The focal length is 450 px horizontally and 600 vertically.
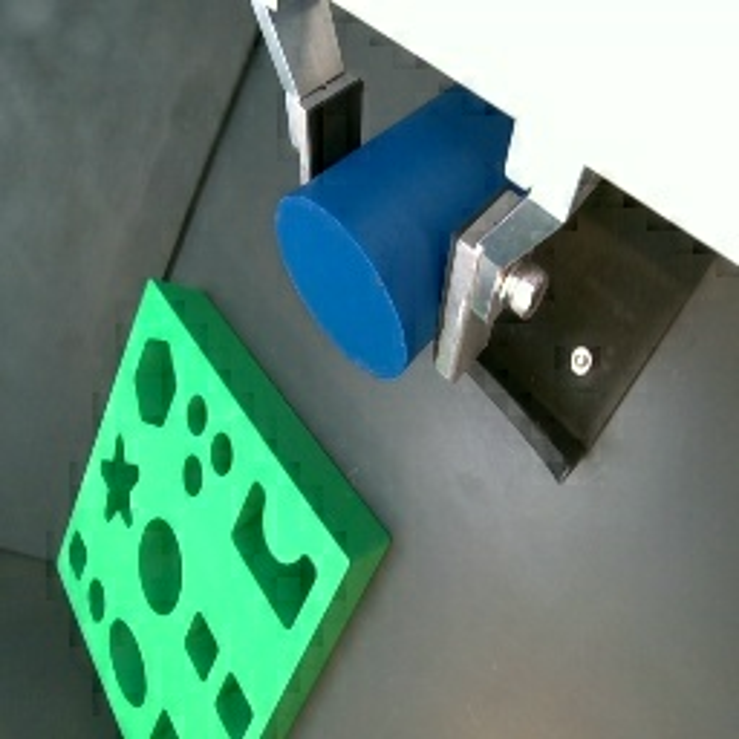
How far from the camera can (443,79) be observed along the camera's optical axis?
27.8cm

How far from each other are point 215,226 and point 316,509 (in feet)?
0.711

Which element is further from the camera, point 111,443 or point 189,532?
point 111,443

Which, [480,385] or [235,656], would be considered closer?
[480,385]

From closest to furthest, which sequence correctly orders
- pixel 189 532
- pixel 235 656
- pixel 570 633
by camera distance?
pixel 570 633 < pixel 235 656 < pixel 189 532

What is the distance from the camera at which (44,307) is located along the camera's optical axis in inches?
15.70

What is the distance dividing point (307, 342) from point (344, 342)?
18.1cm

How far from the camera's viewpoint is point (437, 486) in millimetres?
272

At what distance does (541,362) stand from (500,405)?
2.15 inches

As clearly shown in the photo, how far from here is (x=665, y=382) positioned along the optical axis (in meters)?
0.214

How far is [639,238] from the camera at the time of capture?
21.2 centimetres

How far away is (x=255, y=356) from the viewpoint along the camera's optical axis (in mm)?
353

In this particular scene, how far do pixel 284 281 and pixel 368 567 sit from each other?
0.547 feet

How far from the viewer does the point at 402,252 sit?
0.403 ft

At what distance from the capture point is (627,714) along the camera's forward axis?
0.218 m

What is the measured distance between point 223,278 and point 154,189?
8.5 cm

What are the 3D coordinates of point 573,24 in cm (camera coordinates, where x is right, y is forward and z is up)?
(3.1, 6.5, 3.8)

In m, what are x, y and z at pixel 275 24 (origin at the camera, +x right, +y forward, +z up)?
(-0.024, 0.127, 0.074)

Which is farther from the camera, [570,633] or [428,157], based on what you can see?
[570,633]

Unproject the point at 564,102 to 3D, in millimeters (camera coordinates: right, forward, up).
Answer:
(32, 71, 32)

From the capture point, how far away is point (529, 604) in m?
0.243

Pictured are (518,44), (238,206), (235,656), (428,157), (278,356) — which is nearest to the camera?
(518,44)

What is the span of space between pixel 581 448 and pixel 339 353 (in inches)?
6.28
